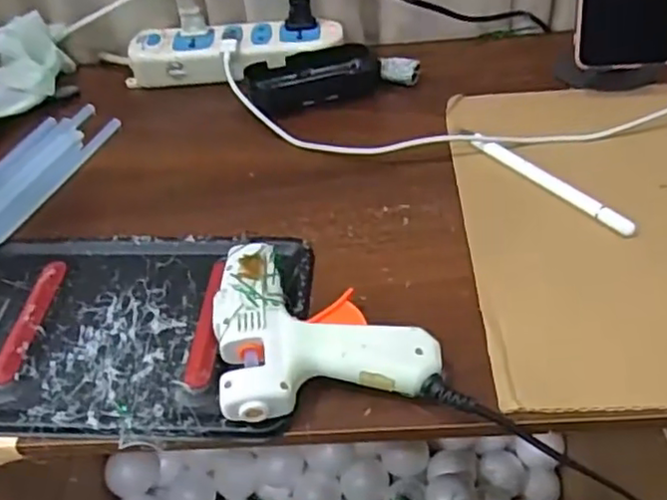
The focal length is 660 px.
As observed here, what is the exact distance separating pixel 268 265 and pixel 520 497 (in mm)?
573

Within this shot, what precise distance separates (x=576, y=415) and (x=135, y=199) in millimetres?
330

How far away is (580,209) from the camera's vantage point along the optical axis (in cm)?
41.7

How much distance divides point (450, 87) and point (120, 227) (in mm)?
289

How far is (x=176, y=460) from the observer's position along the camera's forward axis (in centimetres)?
81.8

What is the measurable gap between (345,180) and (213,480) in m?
0.496

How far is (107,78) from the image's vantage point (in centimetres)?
61.1

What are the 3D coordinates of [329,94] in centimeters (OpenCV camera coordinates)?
(-0.3, -13.1, 54.9)

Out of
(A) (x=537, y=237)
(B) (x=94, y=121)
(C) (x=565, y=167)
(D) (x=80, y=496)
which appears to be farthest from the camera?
(D) (x=80, y=496)

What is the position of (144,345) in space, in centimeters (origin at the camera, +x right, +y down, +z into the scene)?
(-10.9, 5.5, 37.7)

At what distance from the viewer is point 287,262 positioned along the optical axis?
0.410 meters

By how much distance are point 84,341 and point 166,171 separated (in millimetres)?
165

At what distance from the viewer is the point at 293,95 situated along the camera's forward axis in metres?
0.547

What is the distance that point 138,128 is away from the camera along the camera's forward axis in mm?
543

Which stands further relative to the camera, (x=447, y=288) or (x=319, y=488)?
(x=319, y=488)

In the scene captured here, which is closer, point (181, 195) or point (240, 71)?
point (181, 195)

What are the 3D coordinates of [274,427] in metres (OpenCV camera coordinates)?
(-0.030, 0.090, 0.331)

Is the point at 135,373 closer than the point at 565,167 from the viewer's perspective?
Yes

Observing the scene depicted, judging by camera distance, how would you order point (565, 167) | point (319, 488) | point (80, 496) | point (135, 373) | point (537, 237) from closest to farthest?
point (135, 373) < point (537, 237) < point (565, 167) < point (80, 496) < point (319, 488)

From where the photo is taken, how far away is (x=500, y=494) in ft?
2.541

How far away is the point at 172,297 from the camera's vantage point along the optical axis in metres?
0.402

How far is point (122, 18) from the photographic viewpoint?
1.985 ft

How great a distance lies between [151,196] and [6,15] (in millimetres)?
252
